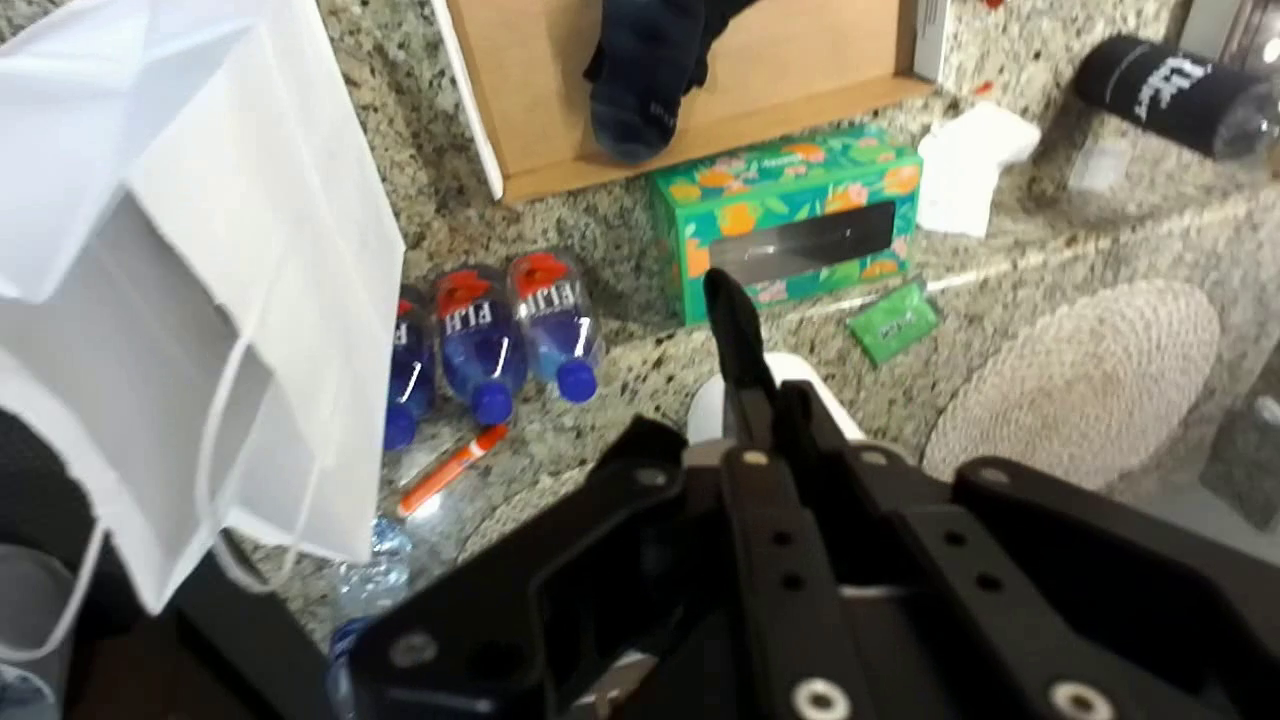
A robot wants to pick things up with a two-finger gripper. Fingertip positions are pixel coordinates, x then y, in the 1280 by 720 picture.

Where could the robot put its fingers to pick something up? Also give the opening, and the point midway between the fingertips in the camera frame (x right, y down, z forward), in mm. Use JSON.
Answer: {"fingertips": [[534, 380], [608, 351]], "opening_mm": 64, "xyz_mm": [-59, 4, 588]}

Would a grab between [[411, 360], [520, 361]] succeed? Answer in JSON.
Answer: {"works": false, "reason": "slips"}

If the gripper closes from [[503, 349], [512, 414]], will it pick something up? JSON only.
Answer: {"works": true}

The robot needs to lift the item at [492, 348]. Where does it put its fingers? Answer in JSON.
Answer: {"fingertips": [[437, 382], [542, 383]]}

